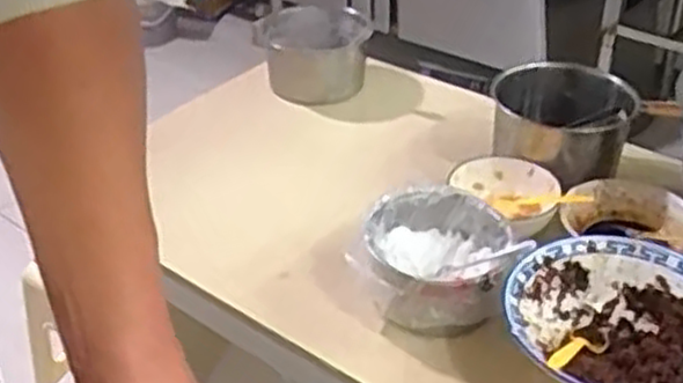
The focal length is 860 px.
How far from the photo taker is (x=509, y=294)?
0.722 m

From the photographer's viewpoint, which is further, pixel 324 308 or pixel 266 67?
pixel 266 67

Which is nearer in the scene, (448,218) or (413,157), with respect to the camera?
(448,218)

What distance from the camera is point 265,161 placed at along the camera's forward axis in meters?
1.080

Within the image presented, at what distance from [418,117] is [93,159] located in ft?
2.452

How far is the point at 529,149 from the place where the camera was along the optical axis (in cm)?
91.3

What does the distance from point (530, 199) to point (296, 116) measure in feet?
1.108

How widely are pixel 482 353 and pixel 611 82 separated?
391 mm

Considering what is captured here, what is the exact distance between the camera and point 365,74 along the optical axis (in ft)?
3.792

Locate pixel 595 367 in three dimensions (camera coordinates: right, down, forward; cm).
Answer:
(19.7, 13.7, 68.5)

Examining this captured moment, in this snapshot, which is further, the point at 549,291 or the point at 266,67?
the point at 266,67

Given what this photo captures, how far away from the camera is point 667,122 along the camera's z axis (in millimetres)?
1919

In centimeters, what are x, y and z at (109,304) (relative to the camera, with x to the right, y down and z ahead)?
(-10.4, 5.1, 38.0)

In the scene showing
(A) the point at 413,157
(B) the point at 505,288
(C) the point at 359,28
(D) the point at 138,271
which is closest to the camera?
(D) the point at 138,271

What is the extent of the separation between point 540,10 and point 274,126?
1030mm

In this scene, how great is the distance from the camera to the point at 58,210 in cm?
38.8

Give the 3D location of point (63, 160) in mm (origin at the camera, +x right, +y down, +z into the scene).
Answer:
(-128, -14, 386)

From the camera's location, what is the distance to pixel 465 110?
1077 millimetres

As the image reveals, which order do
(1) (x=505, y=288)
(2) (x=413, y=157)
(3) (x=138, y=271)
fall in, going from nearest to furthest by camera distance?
(3) (x=138, y=271) < (1) (x=505, y=288) < (2) (x=413, y=157)

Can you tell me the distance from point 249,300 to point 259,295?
1.4 centimetres

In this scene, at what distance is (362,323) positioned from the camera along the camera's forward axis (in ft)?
2.620

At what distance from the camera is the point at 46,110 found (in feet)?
1.272

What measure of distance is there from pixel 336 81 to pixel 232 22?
1.731m
